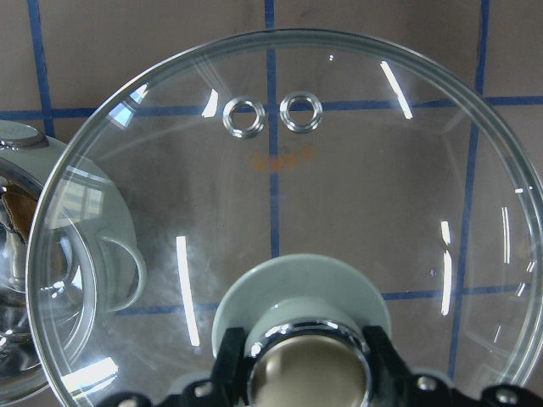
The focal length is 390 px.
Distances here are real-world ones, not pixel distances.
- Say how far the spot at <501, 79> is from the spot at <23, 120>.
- approximately 529 mm
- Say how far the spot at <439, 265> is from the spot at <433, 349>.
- approximately 108 mm
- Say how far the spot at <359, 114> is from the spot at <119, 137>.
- approximately 261 mm
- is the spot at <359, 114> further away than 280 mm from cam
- yes
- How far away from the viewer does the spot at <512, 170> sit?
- approximately 207 mm
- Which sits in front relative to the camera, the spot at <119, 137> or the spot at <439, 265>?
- the spot at <119, 137>
